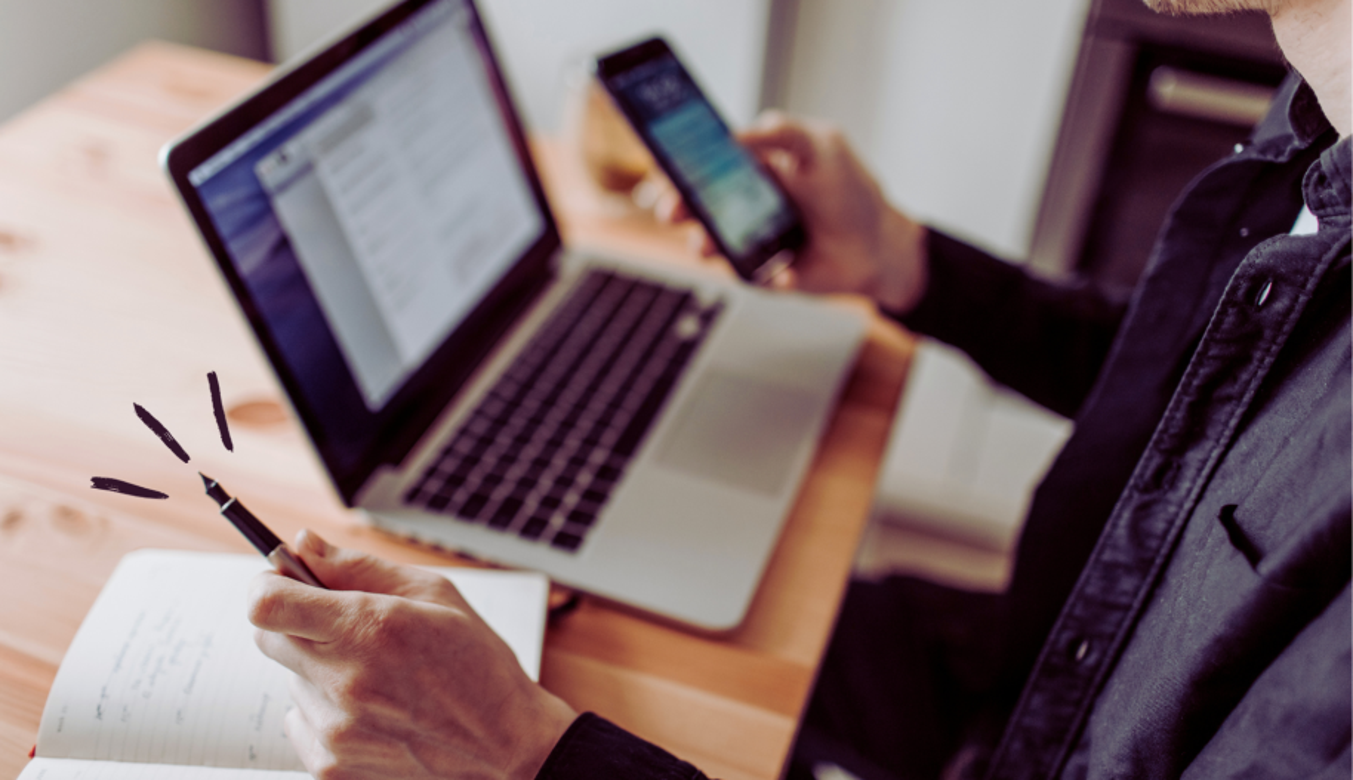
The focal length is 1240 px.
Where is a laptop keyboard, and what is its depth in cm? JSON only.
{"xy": [567, 410], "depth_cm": 71.3}
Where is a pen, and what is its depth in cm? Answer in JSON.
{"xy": [259, 535], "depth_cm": 49.9}
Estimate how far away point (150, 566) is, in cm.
59.5
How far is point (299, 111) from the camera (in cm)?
61.1
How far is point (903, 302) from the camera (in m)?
0.788
